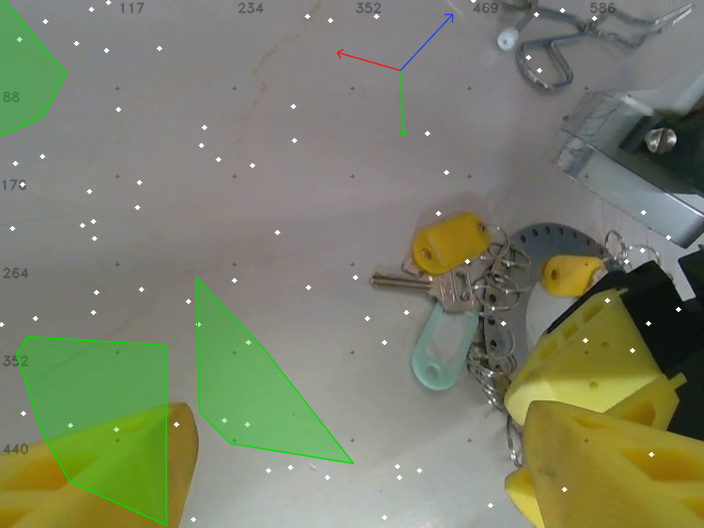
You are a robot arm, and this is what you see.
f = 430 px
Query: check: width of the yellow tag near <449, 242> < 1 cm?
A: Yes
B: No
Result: B: No
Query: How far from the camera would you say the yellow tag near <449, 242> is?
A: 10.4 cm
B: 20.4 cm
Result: B: 20.4 cm
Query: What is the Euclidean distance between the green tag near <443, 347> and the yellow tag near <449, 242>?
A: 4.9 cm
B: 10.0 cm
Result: A: 4.9 cm
